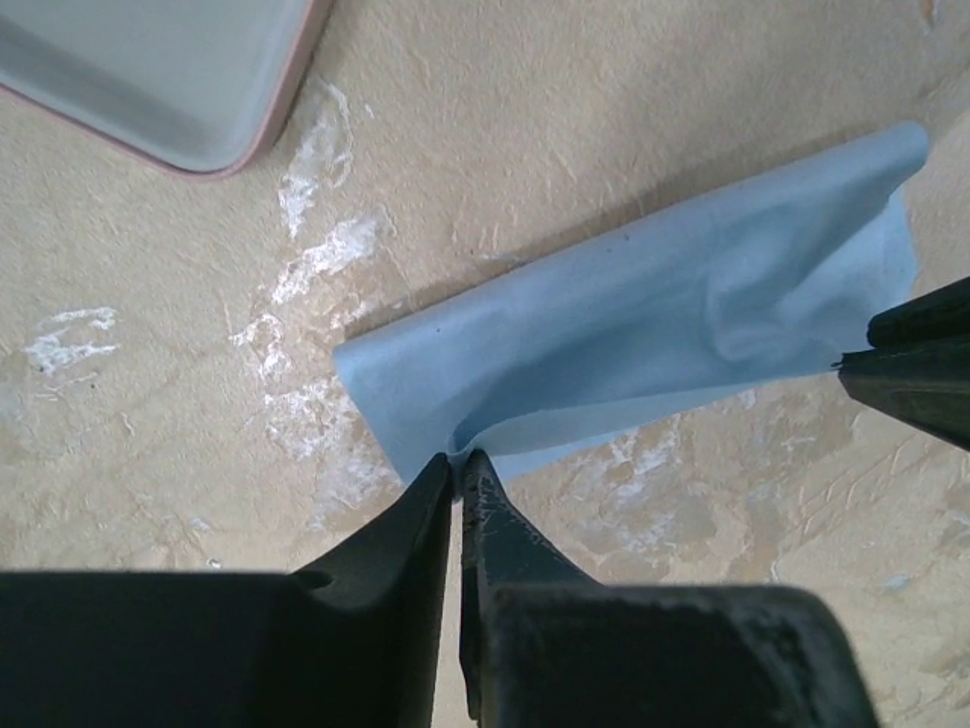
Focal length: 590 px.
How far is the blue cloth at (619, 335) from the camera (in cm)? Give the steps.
True size ≈ 14.2 cm
Edge pixels: (370, 425), (909, 231)
Size in pixels = √((909 - 370)² + (425 - 231)²) = 573 px
Depth = focal length × true size / size in pixels = 590 × 14.2 / 573 = 14.6 cm
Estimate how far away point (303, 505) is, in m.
0.164
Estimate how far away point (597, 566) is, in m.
0.182
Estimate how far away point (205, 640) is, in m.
0.030
